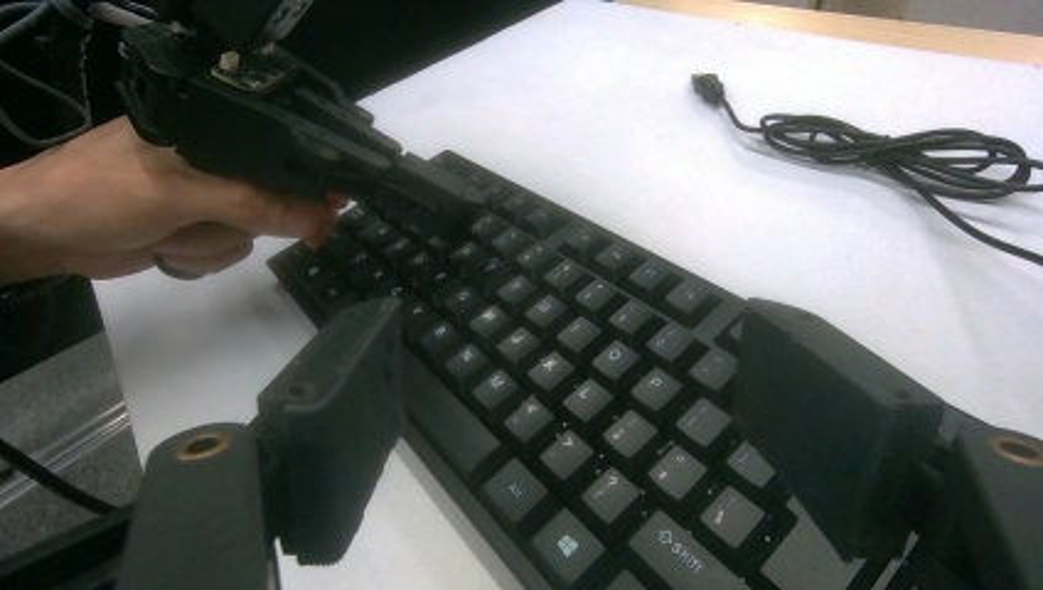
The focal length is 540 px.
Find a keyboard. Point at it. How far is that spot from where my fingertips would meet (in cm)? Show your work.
Where the fingertips would meet: pixel (562, 326), depth ≈ 11.2 cm
Keyboard: pixel (574, 338), depth ≈ 20.4 cm
Forward = object depth - fingertip depth = 20.4 - 11.2 = 9.2 cm
Right of the fingertips ≈ 1.2 cm
Down from the fingertips ≈ 1.0 cm
Distance = √(forward² + right² + down²) = √(9.2² + 1.2² + 1.0²) = 9.3 cm
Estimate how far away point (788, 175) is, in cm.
28.5
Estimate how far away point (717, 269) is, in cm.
24.5
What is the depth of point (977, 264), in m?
0.220
